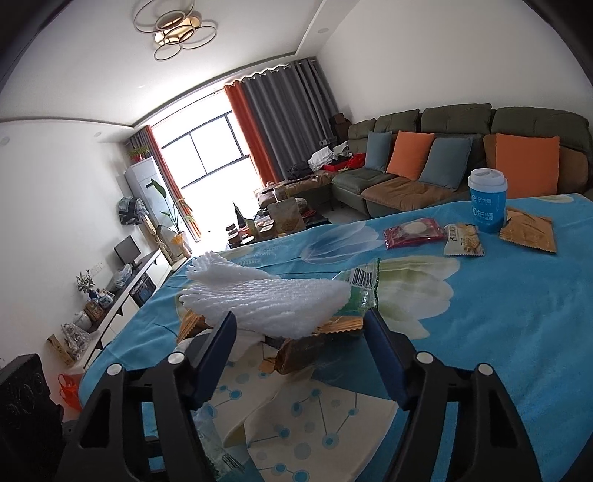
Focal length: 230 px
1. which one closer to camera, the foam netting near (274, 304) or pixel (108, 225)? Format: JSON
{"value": "foam netting near (274, 304)"}
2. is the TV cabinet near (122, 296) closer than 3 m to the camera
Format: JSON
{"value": true}
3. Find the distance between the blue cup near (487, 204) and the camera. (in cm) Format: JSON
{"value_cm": 20.6}
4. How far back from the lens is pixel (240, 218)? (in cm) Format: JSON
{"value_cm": 169.0}
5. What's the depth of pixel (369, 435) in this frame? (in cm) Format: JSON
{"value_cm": 8.9}
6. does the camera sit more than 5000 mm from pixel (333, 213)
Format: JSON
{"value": false}
